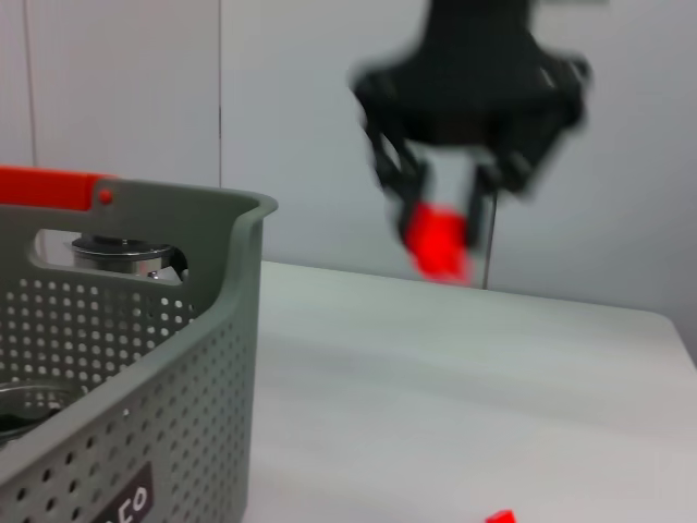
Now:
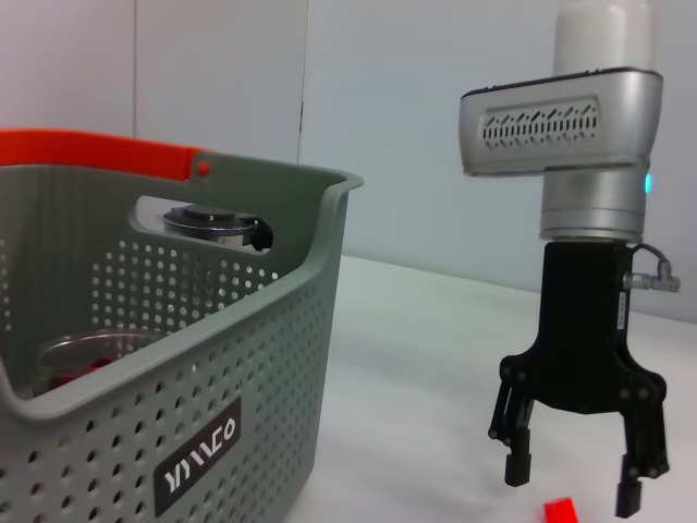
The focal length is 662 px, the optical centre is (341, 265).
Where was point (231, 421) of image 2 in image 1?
[141, 489]
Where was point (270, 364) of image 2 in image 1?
[184, 417]
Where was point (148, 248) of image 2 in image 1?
[52, 285]
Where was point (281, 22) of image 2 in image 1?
[190, 27]
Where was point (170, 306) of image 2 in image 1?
[81, 345]
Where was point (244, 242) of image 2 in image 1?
[163, 264]
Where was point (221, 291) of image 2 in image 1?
[136, 326]
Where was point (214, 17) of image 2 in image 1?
[115, 27]
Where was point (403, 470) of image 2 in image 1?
[341, 498]
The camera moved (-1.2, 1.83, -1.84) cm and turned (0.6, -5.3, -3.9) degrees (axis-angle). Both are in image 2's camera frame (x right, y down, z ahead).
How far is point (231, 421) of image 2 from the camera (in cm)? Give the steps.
Same point in image 1: (141, 489)
Lens distortion: small
With the camera's turn undone = (141, 489) rotated by (-0.6, 5.3, 3.9) degrees = (191, 479)
Disparity in y = 479 - 421 = 58 px
Pixels from centre = 479 - 265 = 214 px
Depth = (focal length * move down - pixels from centre * move ahead) / disparity = (662 * 1.83 - 214 * (-1.84)) / 58 = (1211.46 - (-393.76)) / 58 = 1605.22 / 58 = 27.7 cm
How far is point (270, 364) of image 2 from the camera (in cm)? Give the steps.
Same point in image 1: (184, 417)
Lens distortion: small
With the camera's turn undone = (184, 417) rotated by (-0.6, 5.3, 3.9) degrees = (237, 413)
Disparity in y = 413 - 364 = 49 px
Pixels from centre = 413 - 265 = 148 px
Depth = (focal length * move down - pixels from centre * move ahead) / disparity = (662 * 1.83 - 148 * (-1.84)) / 49 = (1211.46 - (-272.32)) / 49 = 1483.78 / 49 = 30.3 cm
